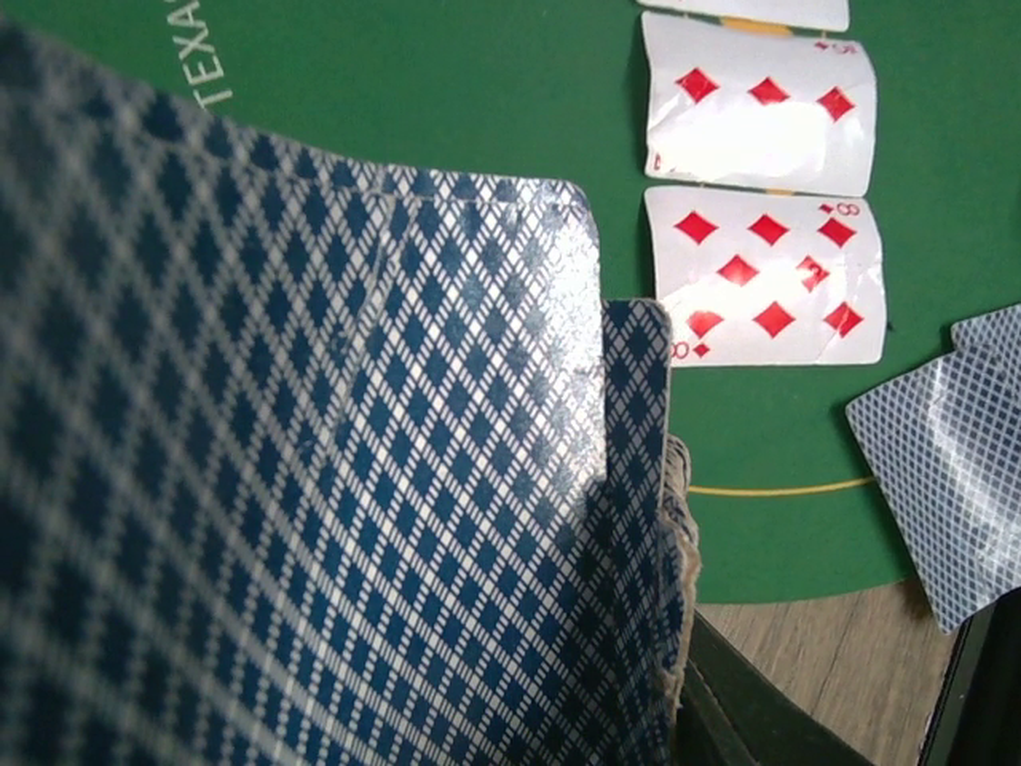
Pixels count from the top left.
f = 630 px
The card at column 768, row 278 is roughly 5.8 cm across.
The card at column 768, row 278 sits 20.7 cm from the camera.
